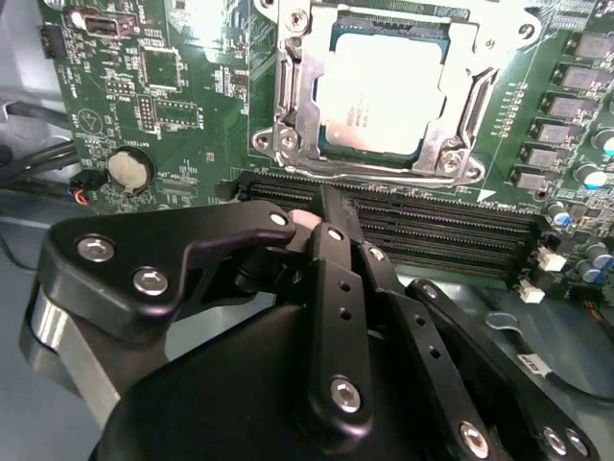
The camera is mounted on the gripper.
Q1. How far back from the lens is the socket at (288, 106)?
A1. Estimated at 6.2 inches.

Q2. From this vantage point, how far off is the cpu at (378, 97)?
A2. Estimated at 5.9 inches.

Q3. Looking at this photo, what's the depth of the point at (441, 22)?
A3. The camera is 5.3 inches from the point at (441, 22).

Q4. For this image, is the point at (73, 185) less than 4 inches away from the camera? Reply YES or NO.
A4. NO

